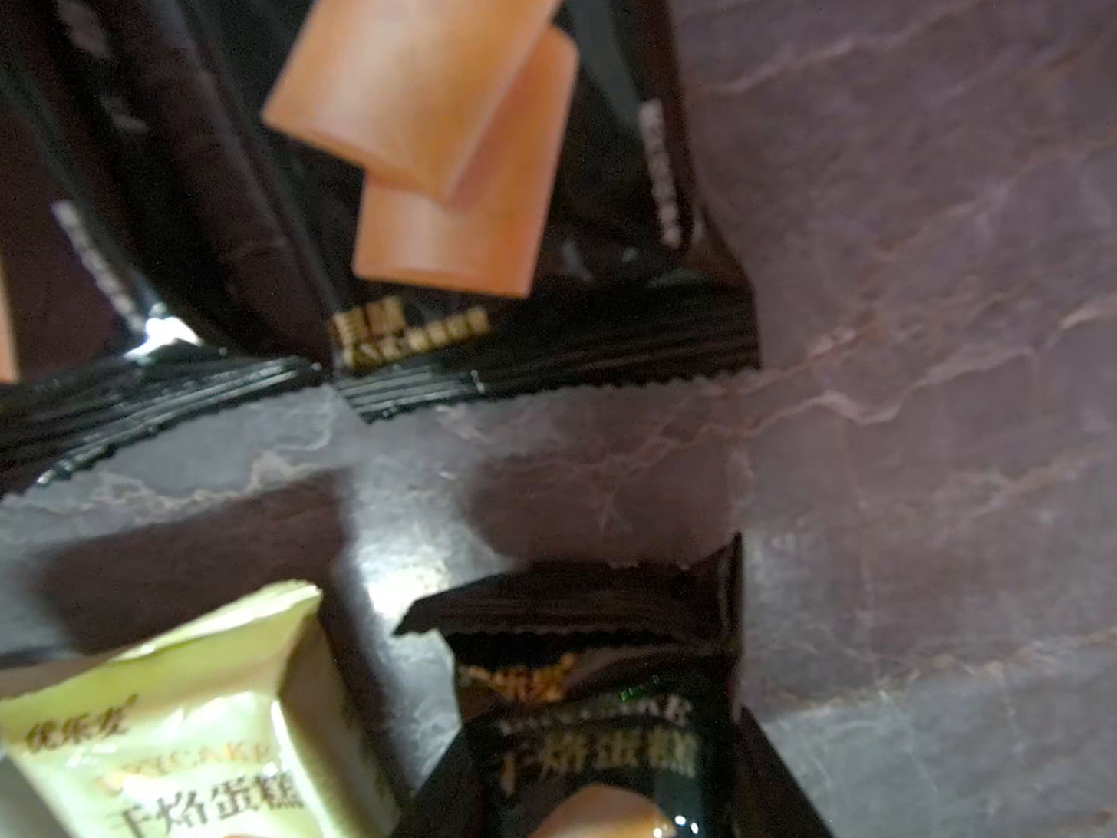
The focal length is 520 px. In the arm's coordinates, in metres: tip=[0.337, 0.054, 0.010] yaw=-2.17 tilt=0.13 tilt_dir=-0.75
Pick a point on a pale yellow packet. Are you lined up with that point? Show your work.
Pale yellow packet: pixel (194, 757)
Where the gripper would land: (605, 739)
Offset right in the picture ~ -0.064 m
Offset up in the picture ~ 0.009 m (measured parallel to the ground, though from here the point appears below the landing spot)
Picture right, in the arm's axes = (cos(yaw), sin(yaw)) = (cos(-2.17), sin(-2.17)) = (-0.564, -0.826)
Picture up, in the arm's axes = (-sin(yaw), cos(yaw)) = (0.826, -0.564)
Move = offset right * picture right + offset up * picture up = -0.064 * (-0.564, -0.826) + 0.009 * (0.826, -0.564) = (0.044, 0.048) m
Goal = tip + move = (0.337, 0.054) + (0.044, 0.048) = (0.381, 0.102) m
Length of the move = sqrt(0.044**2 + 0.048**2) = 0.065 m
Lined up (within 0.02 m)? 0.065 >= 0.02, so no
